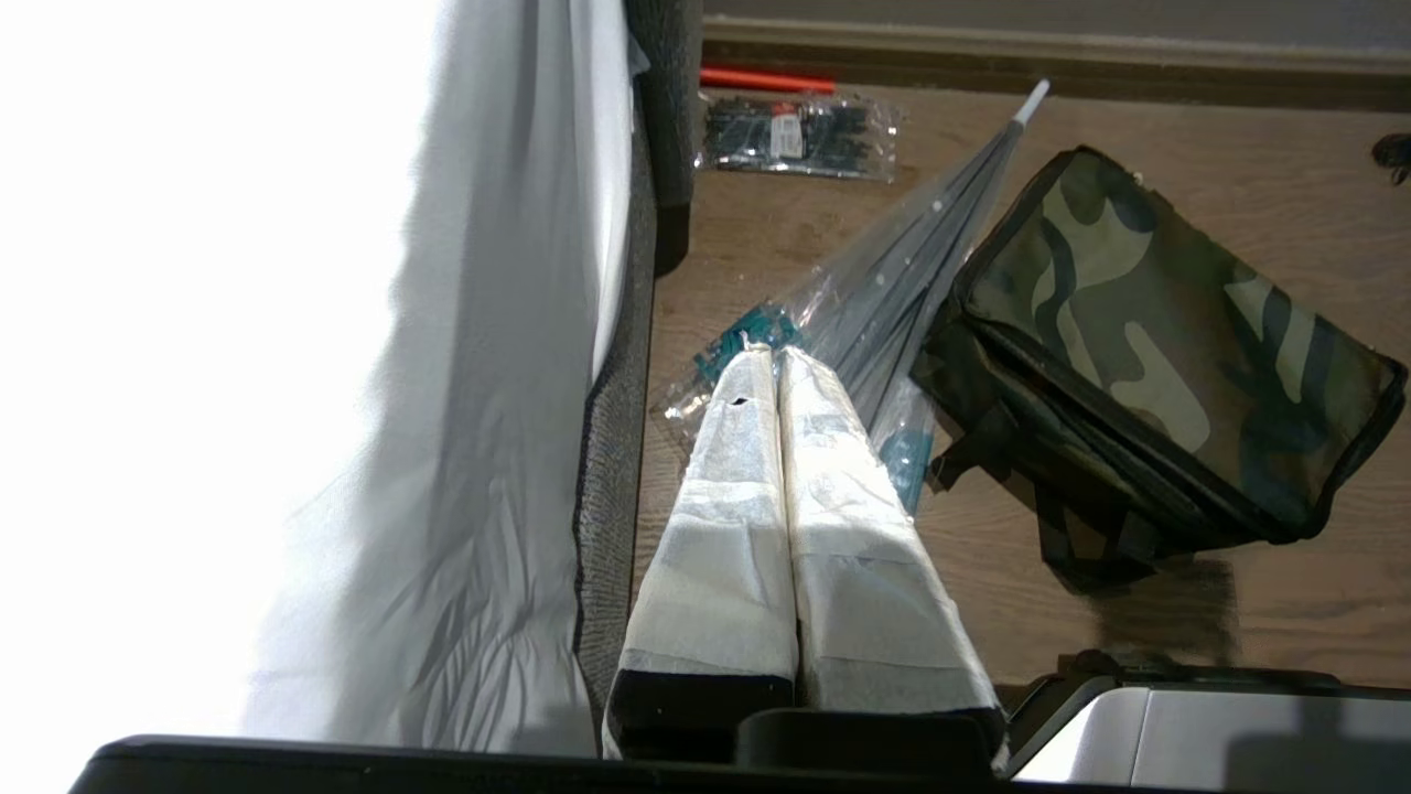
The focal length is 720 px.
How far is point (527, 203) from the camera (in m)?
0.248
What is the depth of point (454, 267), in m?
0.193
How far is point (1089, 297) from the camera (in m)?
0.578
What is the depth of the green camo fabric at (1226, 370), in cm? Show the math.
True size ~ 32.1 cm
Opposite edges: (1009, 216), (1356, 463)
Size in pixels = sqrt((1356 - 1009)**2 + (463 - 216)**2) = 426 px
Distance = focal length * true size / size in pixels = 720 * 32.1 / 426 = 54.3 cm
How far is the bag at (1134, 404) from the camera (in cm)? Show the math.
True size ~ 32.0 cm
Opposite edges: (957, 279), (1316, 532)
Size in pixels = sqrt((1316 - 957)**2 + (532 - 279)**2) = 439 px
Distance = focal length * true size / size in pixels = 720 * 32.0 / 439 = 52.5 cm
